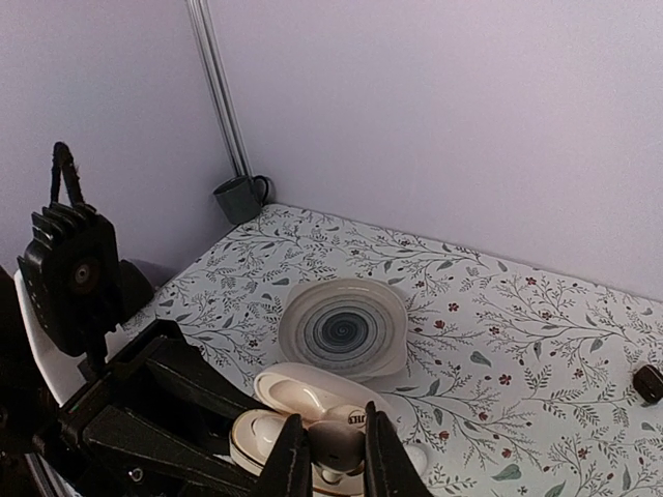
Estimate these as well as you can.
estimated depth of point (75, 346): 4.1 in
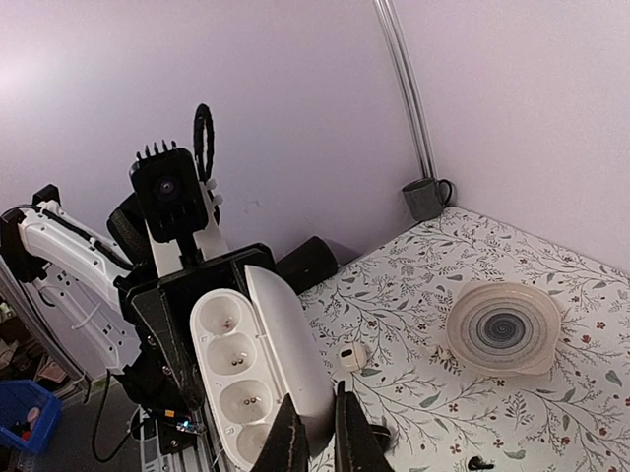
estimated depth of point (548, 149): 19.6 in
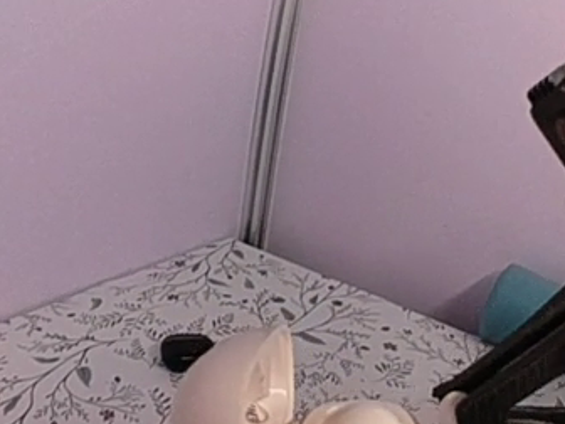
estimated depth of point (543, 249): 25.5 in
